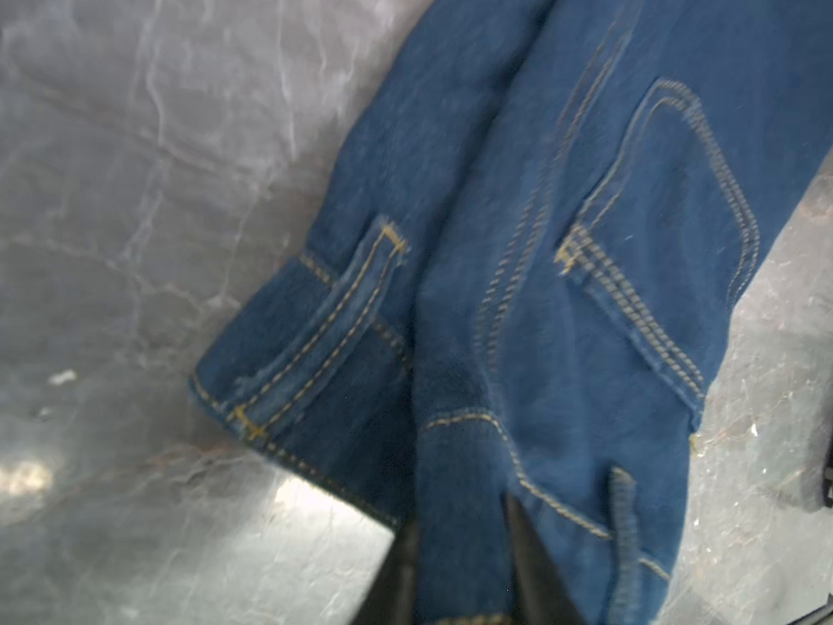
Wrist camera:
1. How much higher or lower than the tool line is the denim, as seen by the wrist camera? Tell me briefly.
Just 8.5 cm up.
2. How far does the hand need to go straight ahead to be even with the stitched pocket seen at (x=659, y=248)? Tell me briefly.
10.3 cm forward.
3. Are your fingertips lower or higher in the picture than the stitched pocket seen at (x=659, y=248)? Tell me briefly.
The fingertips are lower in the picture.
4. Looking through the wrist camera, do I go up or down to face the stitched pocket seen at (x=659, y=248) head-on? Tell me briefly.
Up, in its own frame.
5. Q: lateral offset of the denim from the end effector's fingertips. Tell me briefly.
Just about 8.9 cm to the right.
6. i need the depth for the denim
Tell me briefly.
Close to 16.5 cm.
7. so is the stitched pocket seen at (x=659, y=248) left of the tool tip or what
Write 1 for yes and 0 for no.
0
